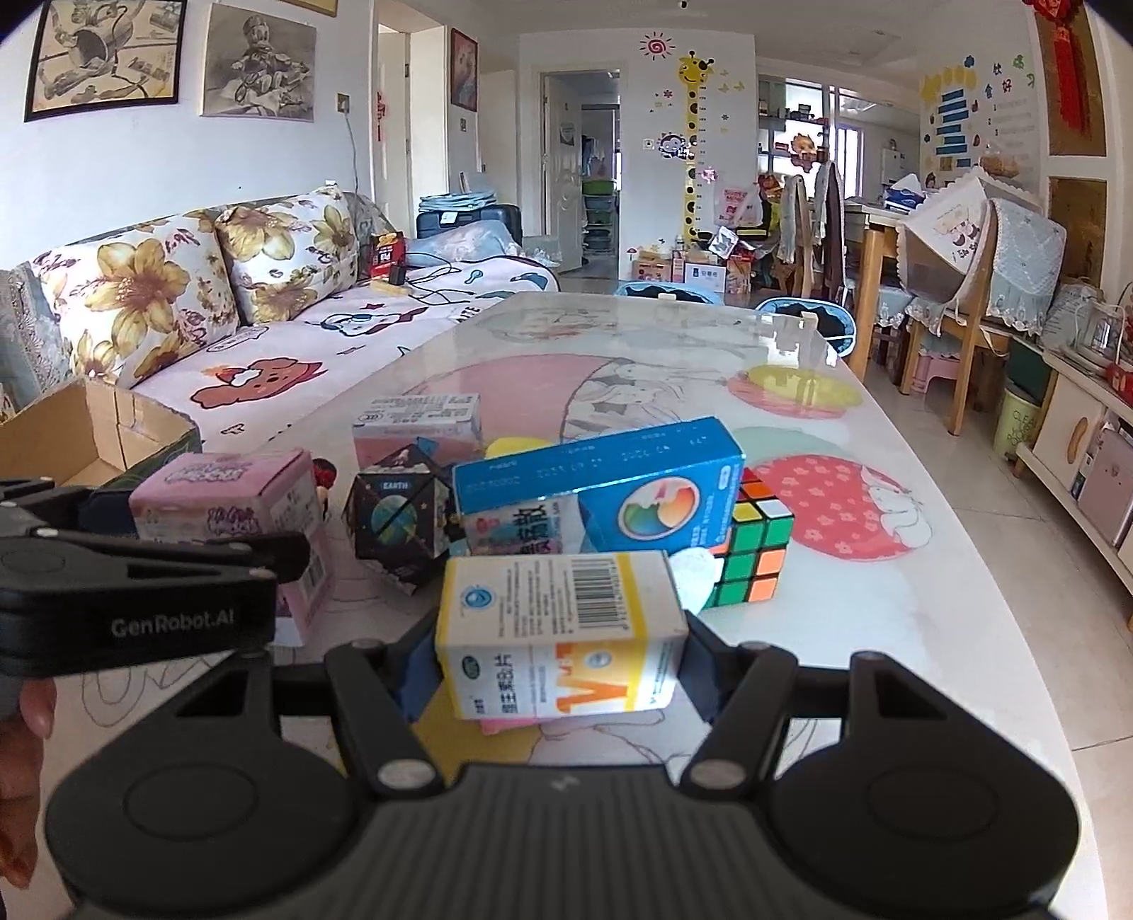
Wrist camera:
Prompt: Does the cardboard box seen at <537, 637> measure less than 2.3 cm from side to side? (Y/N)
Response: N

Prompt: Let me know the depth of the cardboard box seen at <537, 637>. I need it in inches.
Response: Roughly 4.3 in

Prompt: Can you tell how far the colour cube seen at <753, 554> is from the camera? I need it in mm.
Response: Roughly 219 mm

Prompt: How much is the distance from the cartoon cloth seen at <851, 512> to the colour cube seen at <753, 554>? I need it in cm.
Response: Roughly 13.1 cm

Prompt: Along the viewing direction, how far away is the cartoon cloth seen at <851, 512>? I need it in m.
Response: Roughly 0.301 m

